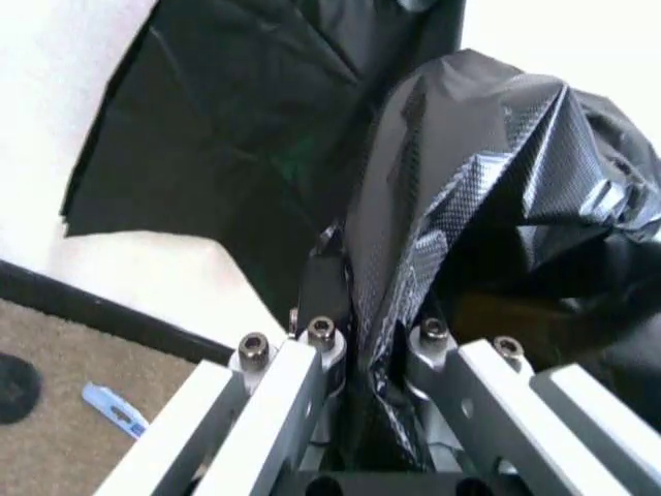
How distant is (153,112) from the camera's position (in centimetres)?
26.4

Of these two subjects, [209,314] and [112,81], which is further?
[209,314]

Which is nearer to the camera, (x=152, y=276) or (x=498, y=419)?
(x=498, y=419)

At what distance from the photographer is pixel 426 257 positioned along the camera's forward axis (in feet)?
0.309

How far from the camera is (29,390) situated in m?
0.410

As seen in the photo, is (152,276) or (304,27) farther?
(152,276)

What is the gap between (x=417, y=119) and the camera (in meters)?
0.109

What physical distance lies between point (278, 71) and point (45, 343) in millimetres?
415

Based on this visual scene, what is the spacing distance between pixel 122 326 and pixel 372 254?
0.521 metres

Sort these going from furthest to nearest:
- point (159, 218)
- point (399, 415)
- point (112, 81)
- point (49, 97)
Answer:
1. point (159, 218)
2. point (49, 97)
3. point (112, 81)
4. point (399, 415)

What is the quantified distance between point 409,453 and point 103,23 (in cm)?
32.3

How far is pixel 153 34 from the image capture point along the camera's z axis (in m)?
0.218

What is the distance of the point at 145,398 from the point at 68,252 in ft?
0.637

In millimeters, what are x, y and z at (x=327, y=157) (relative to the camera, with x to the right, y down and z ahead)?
(0, -76, 358)

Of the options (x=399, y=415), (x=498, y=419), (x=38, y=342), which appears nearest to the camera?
(x=498, y=419)

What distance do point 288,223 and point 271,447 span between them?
0.332 m

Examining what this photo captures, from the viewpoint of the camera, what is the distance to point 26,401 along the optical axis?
40.5 centimetres

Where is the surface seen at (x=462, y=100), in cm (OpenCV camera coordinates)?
(4.3, -3.6, 10.7)

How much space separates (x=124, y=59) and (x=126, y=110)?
29mm

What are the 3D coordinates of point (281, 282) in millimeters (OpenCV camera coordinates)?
(-57, 28, 408)

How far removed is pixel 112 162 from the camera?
0.275 m

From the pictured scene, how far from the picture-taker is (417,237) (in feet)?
0.303

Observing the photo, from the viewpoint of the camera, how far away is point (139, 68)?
9.09 inches
